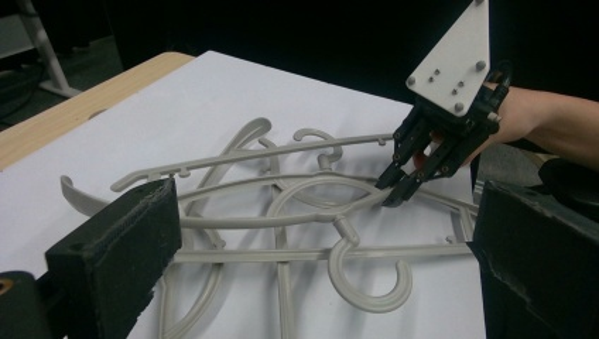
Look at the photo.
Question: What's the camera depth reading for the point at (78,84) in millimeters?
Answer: 1707 mm

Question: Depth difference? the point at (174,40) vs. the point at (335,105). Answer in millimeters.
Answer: 829 mm

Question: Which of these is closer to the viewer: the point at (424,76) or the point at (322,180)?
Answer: the point at (424,76)

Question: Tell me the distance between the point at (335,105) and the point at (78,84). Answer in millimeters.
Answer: 1808 mm

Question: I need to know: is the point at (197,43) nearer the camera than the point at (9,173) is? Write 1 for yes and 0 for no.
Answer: 0

